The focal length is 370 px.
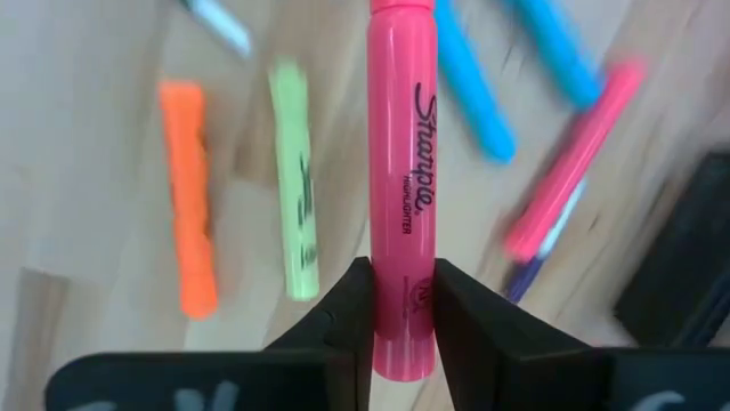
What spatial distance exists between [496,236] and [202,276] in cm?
16.9

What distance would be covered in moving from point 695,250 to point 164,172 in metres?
0.30

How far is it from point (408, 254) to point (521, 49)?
160mm

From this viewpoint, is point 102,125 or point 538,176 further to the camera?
point 538,176

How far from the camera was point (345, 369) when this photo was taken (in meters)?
0.05

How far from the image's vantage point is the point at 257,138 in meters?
0.19

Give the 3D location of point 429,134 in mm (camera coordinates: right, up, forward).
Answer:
(15, 17, 89)

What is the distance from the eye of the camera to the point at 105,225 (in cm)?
19.1

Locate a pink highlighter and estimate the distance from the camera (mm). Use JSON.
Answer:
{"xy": [402, 171], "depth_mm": 88}

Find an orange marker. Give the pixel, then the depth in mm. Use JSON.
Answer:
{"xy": [188, 206], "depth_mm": 180}

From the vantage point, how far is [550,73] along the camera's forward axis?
20.0 centimetres

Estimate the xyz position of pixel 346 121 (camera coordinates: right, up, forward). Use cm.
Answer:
(-1.0, 4.5, 19.4)

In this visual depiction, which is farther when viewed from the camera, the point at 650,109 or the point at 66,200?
the point at 650,109

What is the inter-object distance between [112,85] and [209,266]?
0.10 m

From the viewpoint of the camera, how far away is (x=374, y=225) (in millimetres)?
94

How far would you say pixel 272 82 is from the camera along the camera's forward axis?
179mm

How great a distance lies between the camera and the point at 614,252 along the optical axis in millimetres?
243

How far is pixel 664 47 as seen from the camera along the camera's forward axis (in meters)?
0.21

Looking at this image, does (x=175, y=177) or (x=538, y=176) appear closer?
(x=175, y=177)
